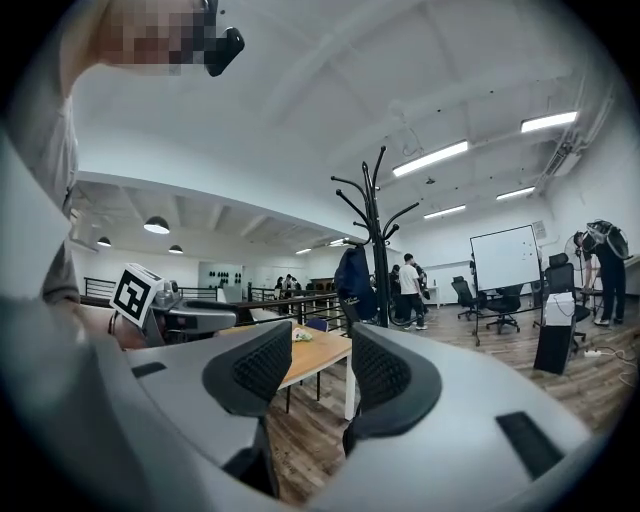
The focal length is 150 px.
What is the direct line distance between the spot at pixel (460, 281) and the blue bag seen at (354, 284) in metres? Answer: Looks like 4.59 meters.
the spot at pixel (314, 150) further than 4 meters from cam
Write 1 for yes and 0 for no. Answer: 0
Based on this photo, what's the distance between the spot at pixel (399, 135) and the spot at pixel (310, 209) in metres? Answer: It's about 2.13 meters.
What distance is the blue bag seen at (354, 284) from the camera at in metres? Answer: The camera is 0.53 meters from the blue bag seen at (354, 284).
